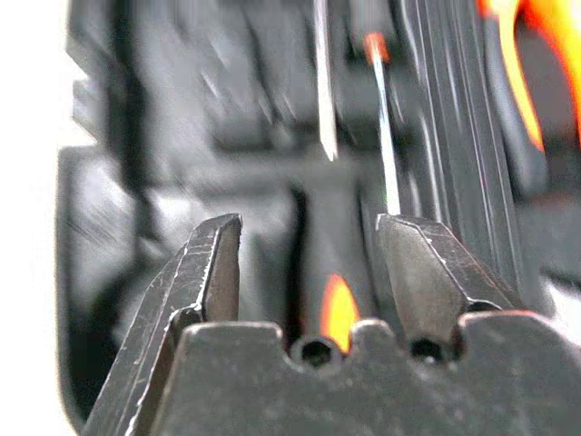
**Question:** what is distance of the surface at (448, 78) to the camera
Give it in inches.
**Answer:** About 5.4 inches.

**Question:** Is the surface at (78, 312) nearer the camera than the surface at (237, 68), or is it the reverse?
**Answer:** The surface at (78, 312).

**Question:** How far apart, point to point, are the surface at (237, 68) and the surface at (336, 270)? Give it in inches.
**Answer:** About 3.5 inches.

